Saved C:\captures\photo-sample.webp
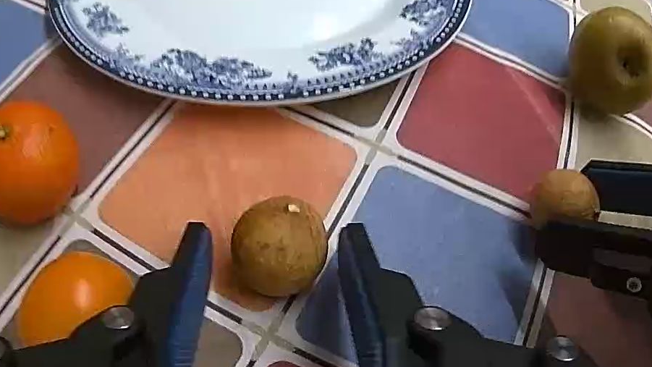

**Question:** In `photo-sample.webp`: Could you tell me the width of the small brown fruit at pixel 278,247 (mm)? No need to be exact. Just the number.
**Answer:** 26

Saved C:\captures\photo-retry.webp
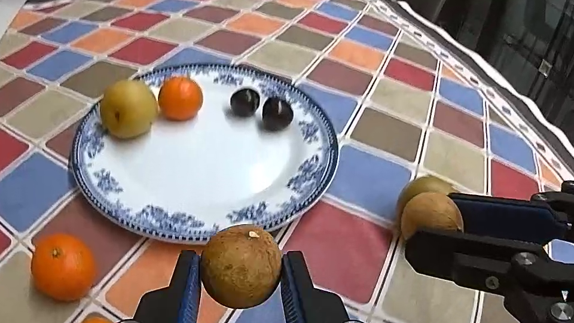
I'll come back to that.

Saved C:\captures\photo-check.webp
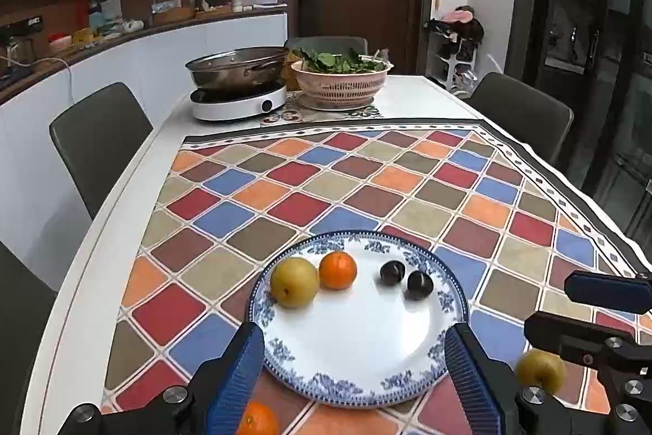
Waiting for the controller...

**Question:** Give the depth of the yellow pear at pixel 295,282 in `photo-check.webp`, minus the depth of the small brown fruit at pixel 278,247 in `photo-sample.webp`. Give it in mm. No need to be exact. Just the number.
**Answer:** 202

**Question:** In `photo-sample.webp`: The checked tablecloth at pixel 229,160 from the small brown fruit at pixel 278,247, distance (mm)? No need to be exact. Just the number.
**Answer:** 49

